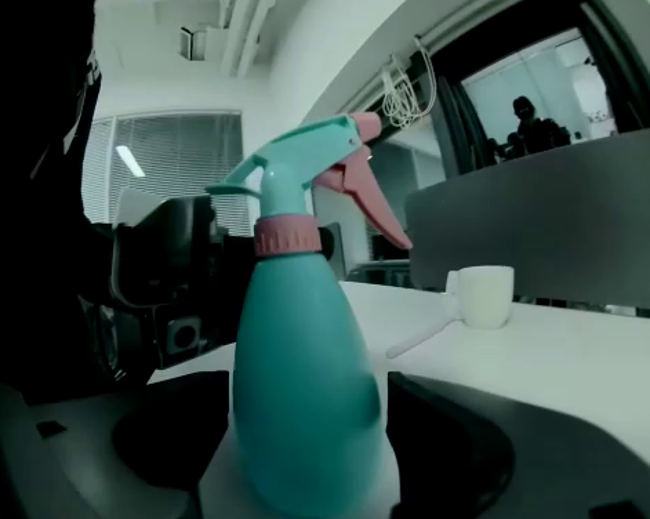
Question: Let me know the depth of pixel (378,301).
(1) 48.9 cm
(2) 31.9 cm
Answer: 1

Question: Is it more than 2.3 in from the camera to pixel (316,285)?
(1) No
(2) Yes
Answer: 2

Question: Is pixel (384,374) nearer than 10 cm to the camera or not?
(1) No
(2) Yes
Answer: 1

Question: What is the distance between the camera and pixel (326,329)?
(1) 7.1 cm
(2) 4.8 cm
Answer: 1

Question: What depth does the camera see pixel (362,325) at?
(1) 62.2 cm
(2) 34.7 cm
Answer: 2

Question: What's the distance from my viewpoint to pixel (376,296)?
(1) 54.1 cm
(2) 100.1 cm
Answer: 1

